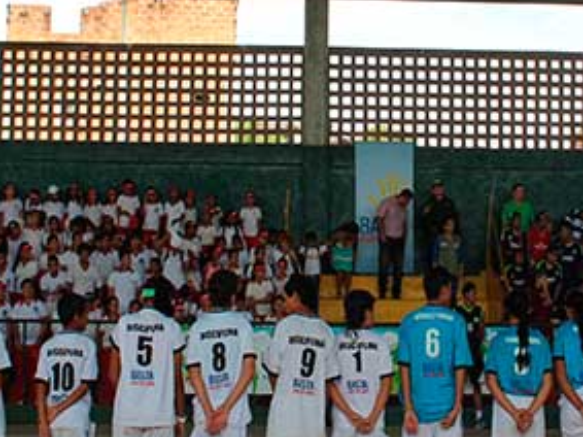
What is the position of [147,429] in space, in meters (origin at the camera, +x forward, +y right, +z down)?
(7.76, -1.02, 1.51)

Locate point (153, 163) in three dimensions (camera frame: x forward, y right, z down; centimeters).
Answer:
(2223, -275, -109)

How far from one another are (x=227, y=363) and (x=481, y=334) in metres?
7.88

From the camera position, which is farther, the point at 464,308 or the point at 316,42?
the point at 316,42

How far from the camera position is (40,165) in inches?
875

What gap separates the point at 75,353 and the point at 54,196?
42.0 ft

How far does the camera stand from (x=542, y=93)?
22.2 m

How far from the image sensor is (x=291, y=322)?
25.4ft

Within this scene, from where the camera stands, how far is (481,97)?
22293 mm

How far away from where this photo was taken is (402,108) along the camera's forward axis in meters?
22.3

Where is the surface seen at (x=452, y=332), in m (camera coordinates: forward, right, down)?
(7.98, 1.20, 0.85)

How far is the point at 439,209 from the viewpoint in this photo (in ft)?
64.5

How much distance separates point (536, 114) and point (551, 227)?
3486mm

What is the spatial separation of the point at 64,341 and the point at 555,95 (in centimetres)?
1630

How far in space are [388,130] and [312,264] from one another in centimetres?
432

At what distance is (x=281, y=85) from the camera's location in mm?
22405

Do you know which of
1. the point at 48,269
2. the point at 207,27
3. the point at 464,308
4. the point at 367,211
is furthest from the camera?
the point at 207,27

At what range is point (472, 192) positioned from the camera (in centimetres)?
2194

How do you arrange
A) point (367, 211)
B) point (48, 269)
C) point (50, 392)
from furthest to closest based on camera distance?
point (367, 211) → point (48, 269) → point (50, 392)

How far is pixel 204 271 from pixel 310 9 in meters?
6.44

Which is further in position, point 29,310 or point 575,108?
point 575,108

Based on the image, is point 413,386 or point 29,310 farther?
point 29,310

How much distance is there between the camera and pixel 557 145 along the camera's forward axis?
22208mm
